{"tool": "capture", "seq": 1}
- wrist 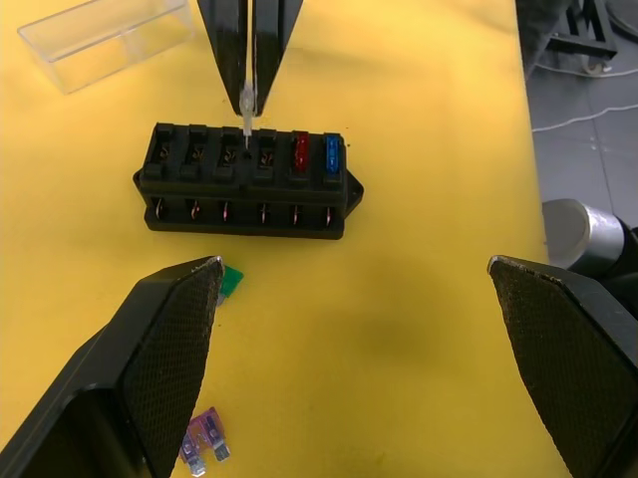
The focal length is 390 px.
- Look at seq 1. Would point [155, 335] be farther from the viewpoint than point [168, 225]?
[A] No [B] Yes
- A
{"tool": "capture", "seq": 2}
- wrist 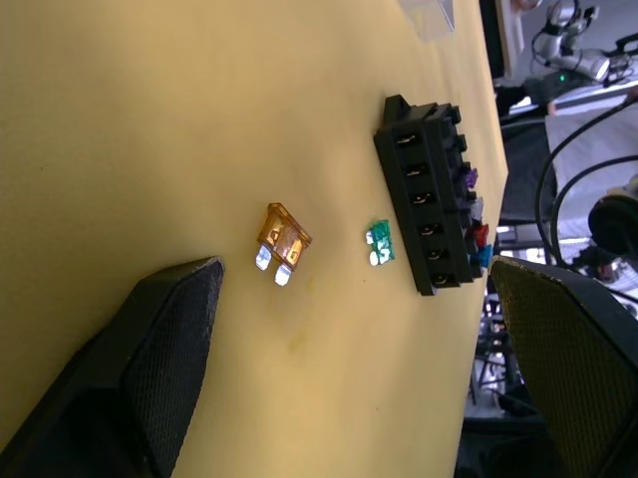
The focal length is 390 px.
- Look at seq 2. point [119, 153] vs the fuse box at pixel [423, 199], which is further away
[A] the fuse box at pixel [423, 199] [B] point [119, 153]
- A
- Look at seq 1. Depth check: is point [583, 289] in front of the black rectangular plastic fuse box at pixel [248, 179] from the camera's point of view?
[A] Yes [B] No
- A
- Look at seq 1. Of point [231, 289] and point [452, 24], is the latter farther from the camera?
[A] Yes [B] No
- A
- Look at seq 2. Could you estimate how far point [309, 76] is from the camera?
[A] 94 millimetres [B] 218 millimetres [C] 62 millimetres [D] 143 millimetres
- D
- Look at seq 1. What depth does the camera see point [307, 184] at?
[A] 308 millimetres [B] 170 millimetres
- B
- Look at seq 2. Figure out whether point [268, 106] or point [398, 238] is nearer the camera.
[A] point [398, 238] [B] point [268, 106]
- B
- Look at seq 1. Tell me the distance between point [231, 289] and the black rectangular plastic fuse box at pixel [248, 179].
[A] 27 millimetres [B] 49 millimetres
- B
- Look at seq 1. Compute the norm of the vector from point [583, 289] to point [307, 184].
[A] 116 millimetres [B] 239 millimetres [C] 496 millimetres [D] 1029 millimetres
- A
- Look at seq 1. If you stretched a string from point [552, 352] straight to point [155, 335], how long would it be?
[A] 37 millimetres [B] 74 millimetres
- B
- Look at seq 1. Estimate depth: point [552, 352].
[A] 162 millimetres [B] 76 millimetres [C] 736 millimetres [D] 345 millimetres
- B
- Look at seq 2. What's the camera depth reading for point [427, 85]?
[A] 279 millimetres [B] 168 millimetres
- A
